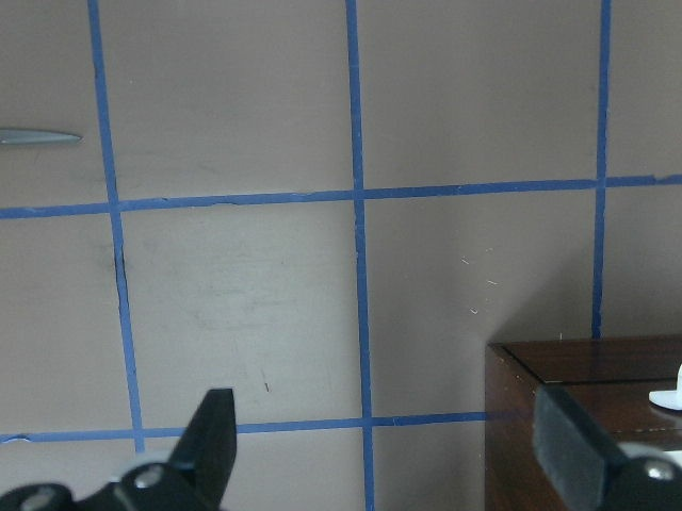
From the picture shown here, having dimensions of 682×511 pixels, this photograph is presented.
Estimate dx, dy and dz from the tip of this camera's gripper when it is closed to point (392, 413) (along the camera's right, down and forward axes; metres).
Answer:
(0.037, 0.108, 0.353)

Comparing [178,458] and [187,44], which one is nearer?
[178,458]

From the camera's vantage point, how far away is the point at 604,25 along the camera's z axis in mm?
475

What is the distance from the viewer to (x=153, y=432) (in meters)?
0.51

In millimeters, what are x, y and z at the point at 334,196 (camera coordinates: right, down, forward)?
(-12, -57, 487)

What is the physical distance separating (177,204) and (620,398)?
1.400 feet

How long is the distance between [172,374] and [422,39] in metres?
0.42

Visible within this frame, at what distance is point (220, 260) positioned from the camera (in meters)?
0.49

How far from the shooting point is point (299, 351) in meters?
0.51

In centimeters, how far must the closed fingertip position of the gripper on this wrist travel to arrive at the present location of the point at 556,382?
30.7

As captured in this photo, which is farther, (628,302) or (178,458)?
(628,302)

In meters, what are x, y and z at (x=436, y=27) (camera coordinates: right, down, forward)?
(0.087, -0.218, 0.473)

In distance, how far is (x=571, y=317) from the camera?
50.5cm

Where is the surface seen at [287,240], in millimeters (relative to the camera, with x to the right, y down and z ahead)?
(-58, -14, 492)

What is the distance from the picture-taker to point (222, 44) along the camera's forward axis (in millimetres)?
472

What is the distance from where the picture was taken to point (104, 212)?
48.6 cm

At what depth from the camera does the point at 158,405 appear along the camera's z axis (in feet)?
1.67

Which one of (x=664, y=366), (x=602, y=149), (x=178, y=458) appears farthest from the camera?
(x=602, y=149)

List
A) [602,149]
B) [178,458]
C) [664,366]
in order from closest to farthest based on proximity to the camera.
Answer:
1. [178,458]
2. [664,366]
3. [602,149]

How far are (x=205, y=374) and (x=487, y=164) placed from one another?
1.165 ft

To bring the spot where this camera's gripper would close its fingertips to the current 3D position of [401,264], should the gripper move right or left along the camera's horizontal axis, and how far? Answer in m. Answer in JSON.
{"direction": "right", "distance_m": 0.044}

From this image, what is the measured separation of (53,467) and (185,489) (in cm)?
52.8

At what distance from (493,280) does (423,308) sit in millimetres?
76

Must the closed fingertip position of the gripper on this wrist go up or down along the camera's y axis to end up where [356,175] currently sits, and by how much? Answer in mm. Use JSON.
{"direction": "up", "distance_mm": 136}

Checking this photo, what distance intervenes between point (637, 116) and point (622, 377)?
255mm

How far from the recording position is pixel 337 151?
48.4 centimetres

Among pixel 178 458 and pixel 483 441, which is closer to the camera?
pixel 178 458
